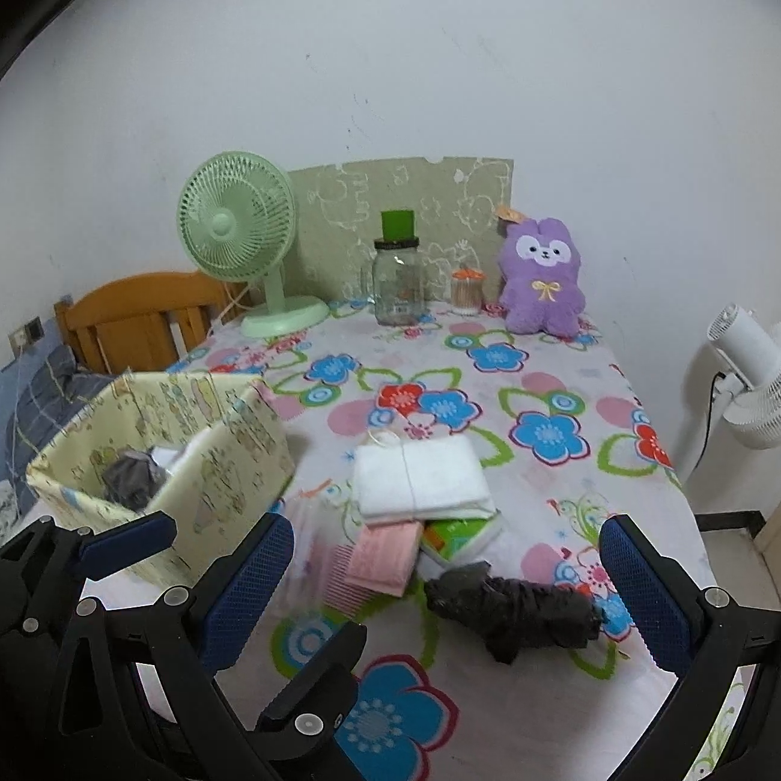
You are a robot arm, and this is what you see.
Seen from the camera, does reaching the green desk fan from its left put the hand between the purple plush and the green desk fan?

No.

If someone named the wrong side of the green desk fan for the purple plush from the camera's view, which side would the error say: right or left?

Left.

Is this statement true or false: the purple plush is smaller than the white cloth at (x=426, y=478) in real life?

False.

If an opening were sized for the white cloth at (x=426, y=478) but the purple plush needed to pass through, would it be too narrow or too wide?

Too narrow.

